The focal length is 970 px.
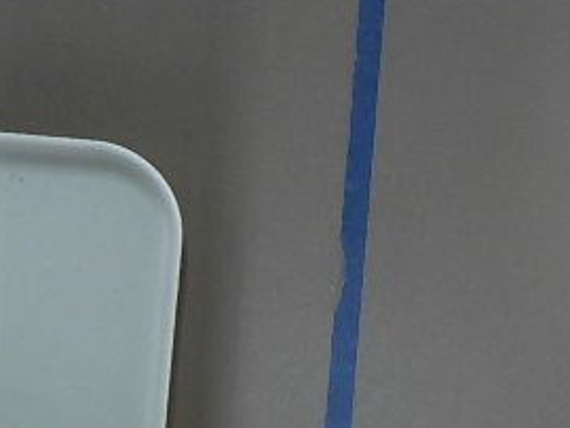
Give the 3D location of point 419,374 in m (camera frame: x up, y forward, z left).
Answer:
(-0.062, 0.384, -0.052)

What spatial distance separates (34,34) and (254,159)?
97mm

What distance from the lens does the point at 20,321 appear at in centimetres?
39.2

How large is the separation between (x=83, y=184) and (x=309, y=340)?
4.14 inches

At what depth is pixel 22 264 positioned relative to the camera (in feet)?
1.277

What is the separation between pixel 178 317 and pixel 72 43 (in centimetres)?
11.3

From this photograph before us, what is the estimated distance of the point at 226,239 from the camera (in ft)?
1.260

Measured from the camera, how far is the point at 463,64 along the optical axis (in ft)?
1.208

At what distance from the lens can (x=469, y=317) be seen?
0.380 metres

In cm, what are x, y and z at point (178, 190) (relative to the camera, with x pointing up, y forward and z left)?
(0.9, 38.4, 4.1)

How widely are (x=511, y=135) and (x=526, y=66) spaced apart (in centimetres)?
2.8

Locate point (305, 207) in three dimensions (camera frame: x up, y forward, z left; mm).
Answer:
(3, 380, -8)

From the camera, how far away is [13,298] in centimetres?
39.1

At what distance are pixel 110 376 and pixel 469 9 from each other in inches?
7.76

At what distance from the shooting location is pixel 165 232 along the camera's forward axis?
1.254 feet

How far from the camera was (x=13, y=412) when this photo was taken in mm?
397

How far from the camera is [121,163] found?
1.244 ft

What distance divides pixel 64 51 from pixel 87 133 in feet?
0.108
